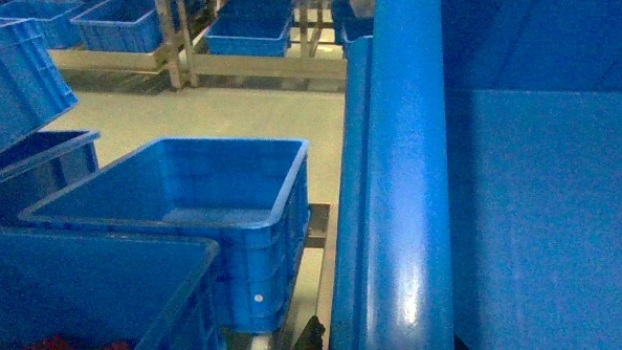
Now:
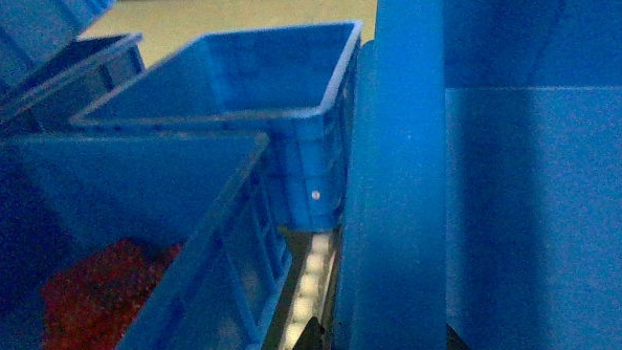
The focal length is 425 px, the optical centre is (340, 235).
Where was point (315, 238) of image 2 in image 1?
[255, 339]
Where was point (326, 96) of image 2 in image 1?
[274, 211]
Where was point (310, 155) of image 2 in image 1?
[256, 261]
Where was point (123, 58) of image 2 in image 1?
[77, 153]
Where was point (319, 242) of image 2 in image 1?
[259, 344]
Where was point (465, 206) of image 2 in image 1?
hidden
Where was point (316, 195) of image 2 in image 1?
[259, 298]
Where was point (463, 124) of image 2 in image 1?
hidden
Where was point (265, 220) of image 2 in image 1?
[209, 323]
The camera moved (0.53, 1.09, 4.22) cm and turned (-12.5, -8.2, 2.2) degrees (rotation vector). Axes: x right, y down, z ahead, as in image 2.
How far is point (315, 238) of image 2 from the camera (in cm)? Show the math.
In image 1: (255, 339)
Lens distortion: small
Corrected for the turn = (255, 339) rotated by (12.5, 8.2, -2.2) degrees = (321, 245)
Parallax in y = 245 - 238 = 7 px, too small to triangulate
Depth by eye ≈ 55.4 cm
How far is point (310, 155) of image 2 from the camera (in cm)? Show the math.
In image 1: (256, 261)
Lens distortion: small
Corrected for the turn = (256, 261) rotated by (12.5, 8.2, -2.2) degrees = (317, 170)
Parallax in y = 170 - 155 = 15 px
Pixels from centre = 170 - 235 = -65 px
Depth = (focal length × move down - pixels from centre × move ahead) / parallax = (425 × 1.09 - (-65) × 4.22) / 15 = (463.25 - (-274.3)) / 15 = 737.55 / 15 = 49.2 cm
